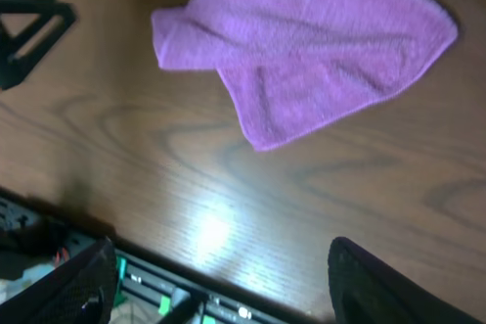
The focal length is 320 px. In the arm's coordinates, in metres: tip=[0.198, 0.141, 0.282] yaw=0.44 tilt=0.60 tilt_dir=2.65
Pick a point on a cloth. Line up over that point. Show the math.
Cloth: at (317, 40)
Spot straight below the gripper: (316, 186)
Offset right in the picture ≈ 0.004 m
Offset up in the picture ≈ 0.166 m
Picture right, in the arm's axes = (cos(yaw), sin(yaw)) = (cos(0.44), sin(0.44)) = (0.905, 0.426)
Picture up, in the arm's axes = (-sin(yaw), cos(yaw)) = (-0.426, 0.905)
Move = offset right · picture right + offset up · picture up = 0.004 · (0.905, 0.426) + 0.166 · (-0.426, 0.905) = (-0.067, 0.152) m
Goal = tip + move = (0.198, 0.141) + (-0.067, 0.152) = (0.131, 0.293) m
Distance to move = √((-0.067)² + 0.152²) = 0.166 m
Lined up before moving (within 0.02 m)? 0.166 ≥ 0.02, so no
